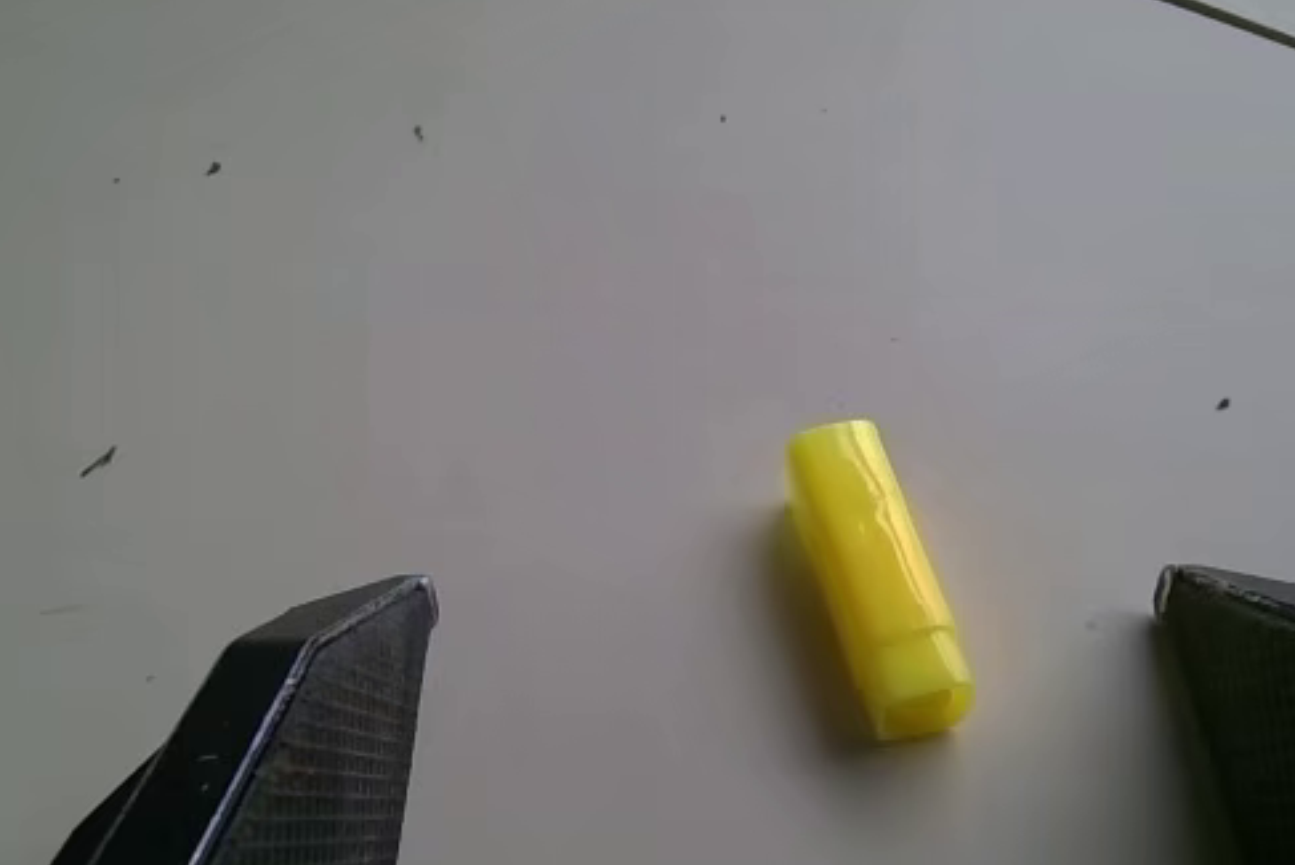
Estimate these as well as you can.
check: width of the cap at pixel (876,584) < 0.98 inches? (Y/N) Y
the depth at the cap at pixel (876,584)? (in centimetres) About 9.6 centimetres from the camera.
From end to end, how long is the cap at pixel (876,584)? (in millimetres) Looks like 32 millimetres.
